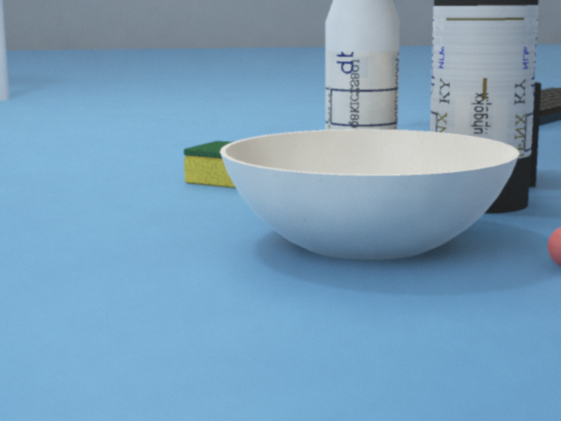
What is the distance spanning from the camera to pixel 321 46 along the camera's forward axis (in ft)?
10.930

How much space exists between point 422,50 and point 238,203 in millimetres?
2404

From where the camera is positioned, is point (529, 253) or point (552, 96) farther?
point (552, 96)

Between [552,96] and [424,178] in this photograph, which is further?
[552,96]

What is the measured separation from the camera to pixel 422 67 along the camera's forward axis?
88.51 inches

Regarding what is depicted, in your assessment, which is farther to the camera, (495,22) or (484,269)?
(495,22)

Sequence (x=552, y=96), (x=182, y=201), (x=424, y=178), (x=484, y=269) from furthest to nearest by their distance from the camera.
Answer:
(x=552, y=96)
(x=182, y=201)
(x=484, y=269)
(x=424, y=178)

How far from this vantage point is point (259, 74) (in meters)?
2.042

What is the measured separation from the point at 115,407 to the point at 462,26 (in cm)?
41.5

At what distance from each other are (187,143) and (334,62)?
33.6 centimetres

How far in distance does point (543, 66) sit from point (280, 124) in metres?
1.246

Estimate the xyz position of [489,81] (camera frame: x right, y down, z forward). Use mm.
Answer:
(150, -93, 666)

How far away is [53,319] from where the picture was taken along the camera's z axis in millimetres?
463

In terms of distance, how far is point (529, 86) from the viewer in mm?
680

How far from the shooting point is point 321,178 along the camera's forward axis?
509 mm

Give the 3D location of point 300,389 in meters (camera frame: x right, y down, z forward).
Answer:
(0.008, 0.073, 0.377)

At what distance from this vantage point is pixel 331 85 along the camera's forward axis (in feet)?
2.476

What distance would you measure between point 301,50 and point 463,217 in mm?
2606

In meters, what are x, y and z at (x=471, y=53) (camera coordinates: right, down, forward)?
(0.136, -0.113, 0.665)

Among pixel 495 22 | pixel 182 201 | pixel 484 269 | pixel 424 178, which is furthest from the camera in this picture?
pixel 182 201

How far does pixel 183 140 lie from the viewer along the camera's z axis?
106.7cm

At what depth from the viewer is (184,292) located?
0.505 meters

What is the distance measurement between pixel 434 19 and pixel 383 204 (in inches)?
9.21
